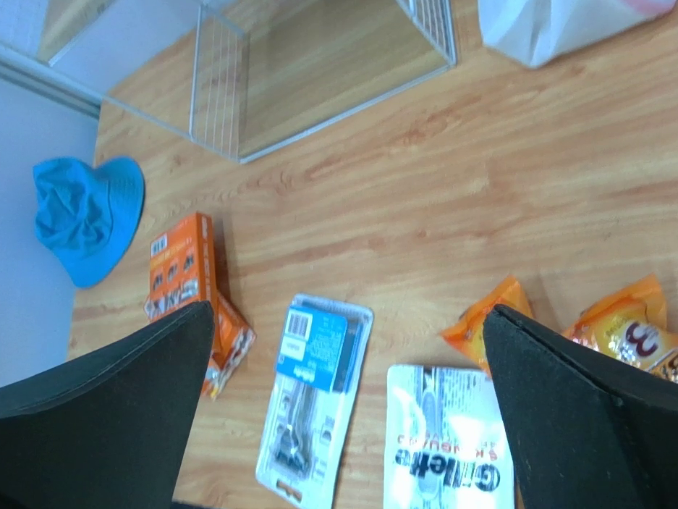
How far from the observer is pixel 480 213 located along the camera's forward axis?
0.393 meters

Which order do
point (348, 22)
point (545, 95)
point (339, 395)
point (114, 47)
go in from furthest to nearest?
point (114, 47) → point (348, 22) → point (339, 395) → point (545, 95)

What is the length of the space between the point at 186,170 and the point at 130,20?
0.304 m

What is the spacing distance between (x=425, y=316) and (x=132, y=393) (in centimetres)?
33.2

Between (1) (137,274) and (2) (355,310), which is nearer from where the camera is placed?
(2) (355,310)

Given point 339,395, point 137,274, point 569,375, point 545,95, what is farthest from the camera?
point 137,274

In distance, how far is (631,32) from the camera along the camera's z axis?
0.346 metres

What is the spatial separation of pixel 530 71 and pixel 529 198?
0.370ft

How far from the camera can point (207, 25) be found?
0.738 metres

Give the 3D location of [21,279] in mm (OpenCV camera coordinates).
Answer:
(-557, 44, 822)

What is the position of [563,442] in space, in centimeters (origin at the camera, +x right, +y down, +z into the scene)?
(4.5, 3.7, 9.1)

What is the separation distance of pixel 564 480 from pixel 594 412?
2.1cm

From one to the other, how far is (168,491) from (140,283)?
2.121 feet

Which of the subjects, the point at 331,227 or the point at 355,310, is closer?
the point at 355,310

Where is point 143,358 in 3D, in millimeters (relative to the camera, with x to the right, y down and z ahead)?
(-42, 23, 101)

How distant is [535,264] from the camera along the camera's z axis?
35.7cm

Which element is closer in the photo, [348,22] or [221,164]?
[348,22]

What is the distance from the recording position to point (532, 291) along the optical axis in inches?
13.95

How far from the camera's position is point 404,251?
43.2cm

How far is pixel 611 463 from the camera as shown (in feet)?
0.244

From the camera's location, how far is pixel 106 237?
0.775 m

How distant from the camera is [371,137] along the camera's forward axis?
48.4 cm

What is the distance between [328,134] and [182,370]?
0.436 meters
